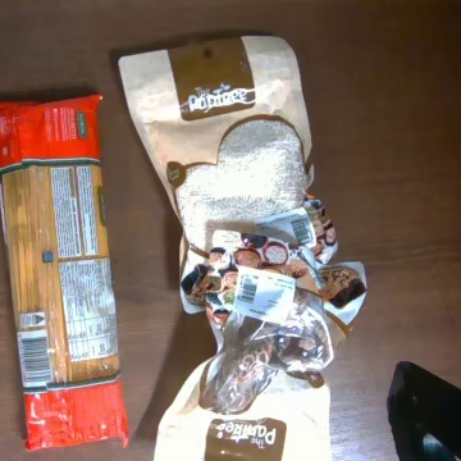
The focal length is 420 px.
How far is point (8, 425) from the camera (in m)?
0.36
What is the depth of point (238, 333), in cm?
34.5
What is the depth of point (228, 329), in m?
0.35
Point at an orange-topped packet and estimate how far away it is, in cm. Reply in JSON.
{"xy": [45, 133], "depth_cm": 34.0}
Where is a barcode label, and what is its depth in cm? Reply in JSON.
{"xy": [33, 356], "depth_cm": 33.0}
